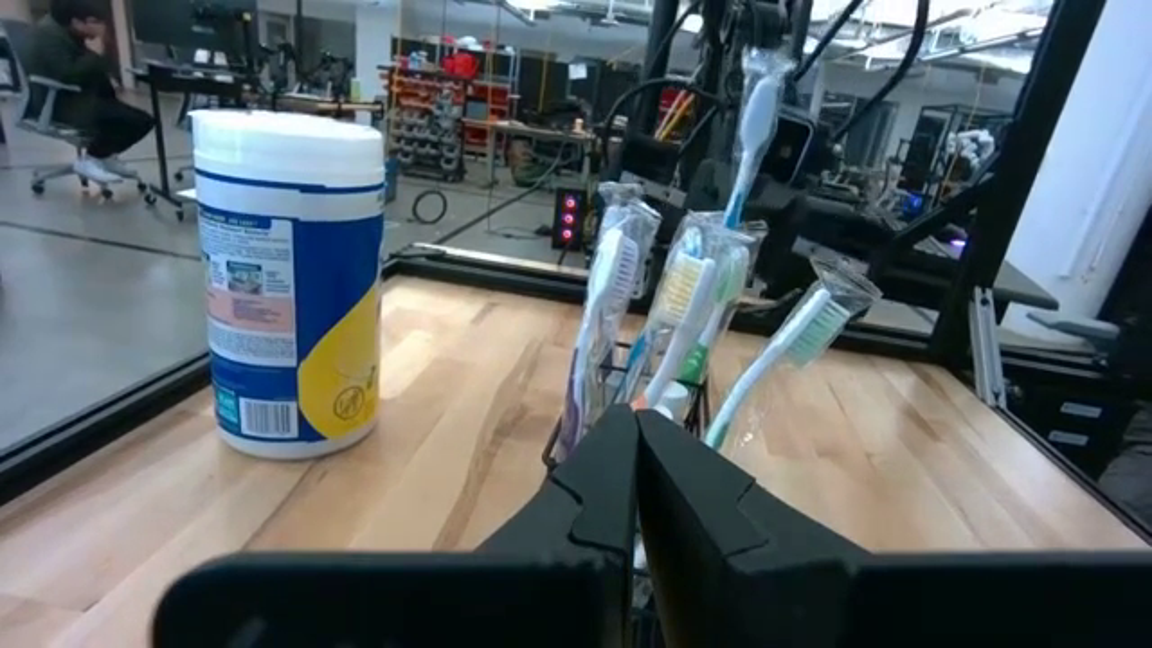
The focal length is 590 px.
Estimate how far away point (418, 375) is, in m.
0.520
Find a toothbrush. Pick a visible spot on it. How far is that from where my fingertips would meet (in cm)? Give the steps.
Where the fingertips would meet: pixel (635, 432), depth ~ 11.0 cm
Toothbrush: pixel (686, 290), depth ~ 23.8 cm
Ahead = object depth - fingertip depth = 23.8 - 11.0 = 12.8 cm
Right of the fingertips ~ 3.3 cm
Down from the fingertips ~ -3.5 cm
Distance = sqrt(ahead**2 + right**2 + down**2) = sqrt(12.8**2 + 3.3**2 + (-3.5)**2) = 13.7 cm
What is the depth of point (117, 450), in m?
0.364
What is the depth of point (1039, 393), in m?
0.696
